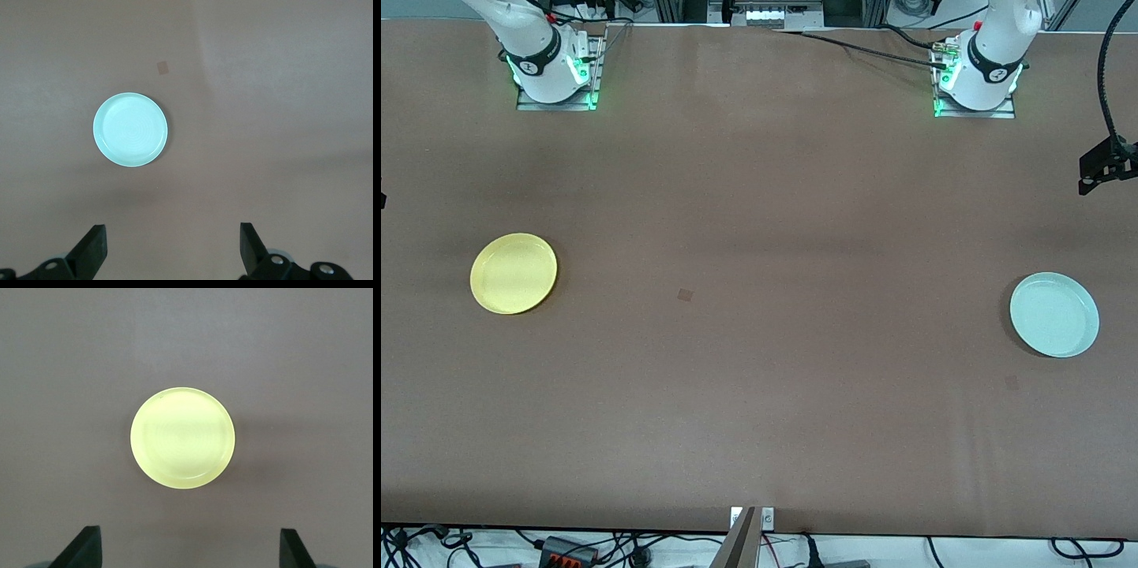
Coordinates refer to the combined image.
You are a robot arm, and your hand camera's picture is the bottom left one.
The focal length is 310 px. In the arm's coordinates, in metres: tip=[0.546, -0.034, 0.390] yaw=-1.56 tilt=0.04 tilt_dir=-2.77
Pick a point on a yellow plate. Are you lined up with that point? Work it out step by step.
Yellow plate: pixel (183, 437)
Where the gripper would land: (202, 423)
Offset right in the image ≈ -0.035 m
Offset up in the image ≈ -0.026 m
Image right, in the arm's axes = (cos(yaw), sin(yaw)) = (cos(-1.56), sin(-1.56)) = (0.011, -1.000)
Image up, in the arm's axes = (-sin(yaw), cos(yaw)) = (1.000, 0.011)
Move = offset right × image right + offset up × image up = -0.035 × (0.011, -1.000) + (-0.026) × (1.000, 0.011) = (-0.026, 0.035) m
Target = tip + move = (0.546, -0.034) + (-0.026, 0.035) = (0.520, 0.001) m
Length of the move = √((-0.026)² + 0.035²) = 0.044 m
Lined up (within 0.02 m)? 0.044 ≥ 0.02, so no
